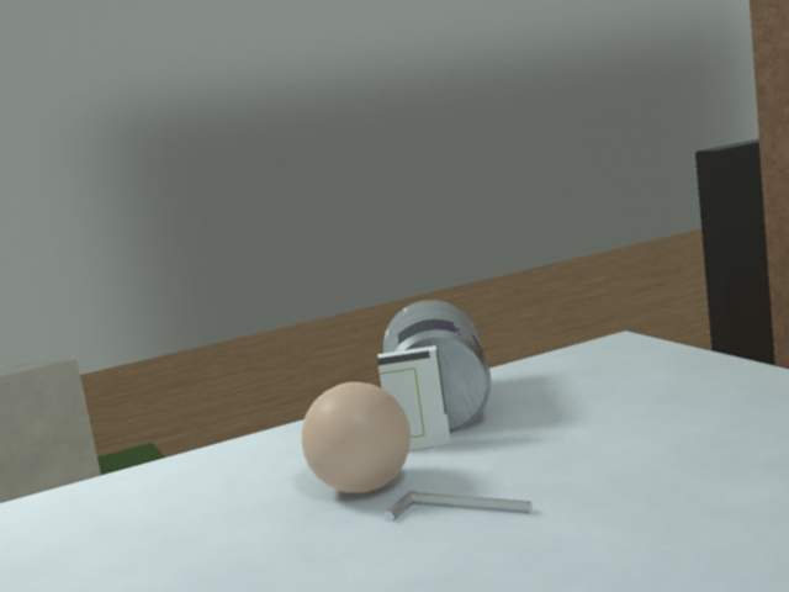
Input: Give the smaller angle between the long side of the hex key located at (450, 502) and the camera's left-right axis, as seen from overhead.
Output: 29 degrees.
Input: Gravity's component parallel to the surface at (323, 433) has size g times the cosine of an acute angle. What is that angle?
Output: 25 degrees.
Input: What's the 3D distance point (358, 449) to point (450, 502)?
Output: 6.1 cm.
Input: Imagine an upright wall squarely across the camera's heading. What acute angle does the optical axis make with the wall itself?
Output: 79 degrees.
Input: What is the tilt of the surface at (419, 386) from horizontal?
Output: 90 degrees.
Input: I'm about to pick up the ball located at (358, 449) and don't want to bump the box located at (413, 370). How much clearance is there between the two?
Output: 2.5 cm.
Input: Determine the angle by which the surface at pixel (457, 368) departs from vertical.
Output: 0 degrees.
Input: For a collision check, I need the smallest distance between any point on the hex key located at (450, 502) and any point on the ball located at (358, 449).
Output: 1.5 cm.
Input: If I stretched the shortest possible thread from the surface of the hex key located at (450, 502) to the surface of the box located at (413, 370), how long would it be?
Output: 8.3 cm.
